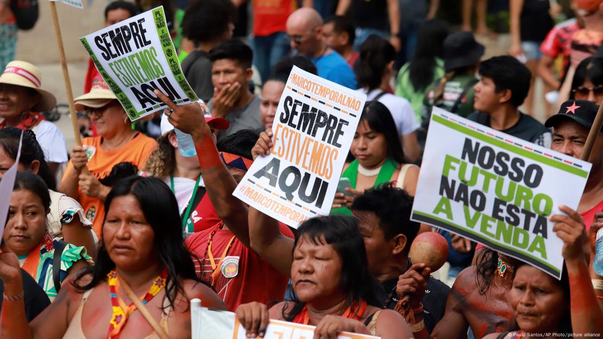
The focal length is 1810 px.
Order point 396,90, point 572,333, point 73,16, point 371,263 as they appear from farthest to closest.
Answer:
1. point 73,16
2. point 396,90
3. point 371,263
4. point 572,333

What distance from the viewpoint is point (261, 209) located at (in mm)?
8586

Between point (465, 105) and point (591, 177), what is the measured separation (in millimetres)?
7097

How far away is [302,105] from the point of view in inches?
349

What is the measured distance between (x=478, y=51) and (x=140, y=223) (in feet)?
31.5

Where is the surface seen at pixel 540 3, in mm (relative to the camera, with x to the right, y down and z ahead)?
(3009, -2087, 22734)

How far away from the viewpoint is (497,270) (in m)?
8.45

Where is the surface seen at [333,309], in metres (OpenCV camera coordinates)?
(0.13, 0.57, 7.39)

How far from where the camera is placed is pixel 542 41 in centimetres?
2280

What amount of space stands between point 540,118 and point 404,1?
121 inches

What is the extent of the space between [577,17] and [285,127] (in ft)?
28.7

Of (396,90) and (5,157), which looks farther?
(396,90)

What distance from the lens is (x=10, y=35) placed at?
20.1 meters

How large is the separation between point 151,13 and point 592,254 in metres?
2.70

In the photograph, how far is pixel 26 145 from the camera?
11.1 metres

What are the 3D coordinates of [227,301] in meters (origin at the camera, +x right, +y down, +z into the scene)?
(-0.38, 0.68, 9.30)

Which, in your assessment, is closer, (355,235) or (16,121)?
(355,235)

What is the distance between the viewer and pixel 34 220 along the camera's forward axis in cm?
917

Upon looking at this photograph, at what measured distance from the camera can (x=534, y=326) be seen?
7.00 metres

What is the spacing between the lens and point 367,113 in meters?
11.8

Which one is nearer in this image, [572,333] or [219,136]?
[572,333]

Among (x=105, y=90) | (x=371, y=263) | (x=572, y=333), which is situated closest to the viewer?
(x=572, y=333)

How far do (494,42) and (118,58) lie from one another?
20.1m
